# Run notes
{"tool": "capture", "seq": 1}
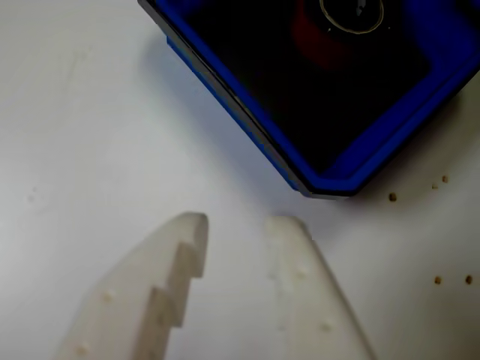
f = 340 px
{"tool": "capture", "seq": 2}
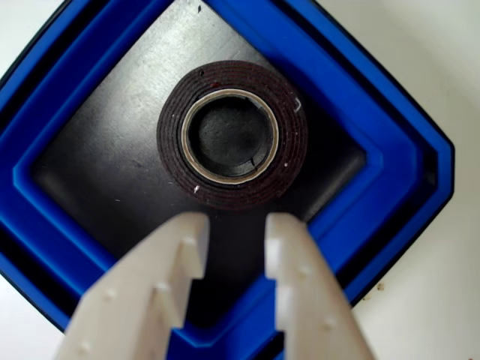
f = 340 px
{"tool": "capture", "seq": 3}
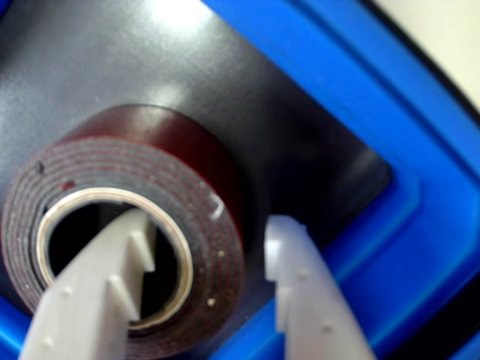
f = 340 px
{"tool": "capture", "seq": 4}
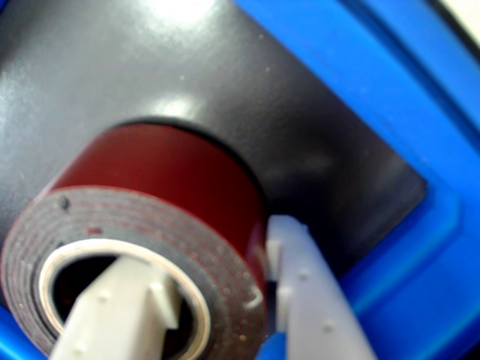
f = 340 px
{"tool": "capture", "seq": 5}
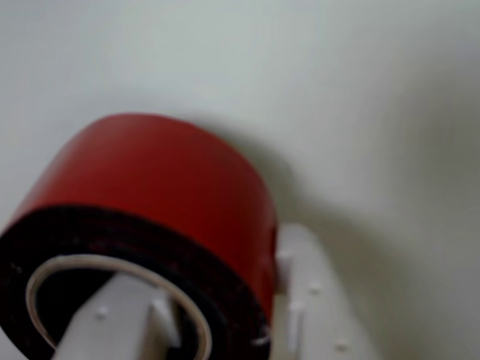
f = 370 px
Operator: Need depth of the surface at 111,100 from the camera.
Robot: roughly 14.1 cm
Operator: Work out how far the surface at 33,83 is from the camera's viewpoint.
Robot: roughly 13.7 cm
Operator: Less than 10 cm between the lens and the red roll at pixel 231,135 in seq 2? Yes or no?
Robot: no
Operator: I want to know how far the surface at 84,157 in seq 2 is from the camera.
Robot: roughly 15.5 cm
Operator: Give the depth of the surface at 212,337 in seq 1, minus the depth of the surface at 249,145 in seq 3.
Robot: 5.4 cm
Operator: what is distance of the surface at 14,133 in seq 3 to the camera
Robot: roughly 15.3 cm
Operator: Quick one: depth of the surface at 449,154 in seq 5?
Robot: roughly 14.2 cm
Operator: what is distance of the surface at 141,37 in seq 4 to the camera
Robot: roughly 12.4 cm
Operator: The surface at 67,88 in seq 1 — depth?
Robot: roughly 24.4 cm
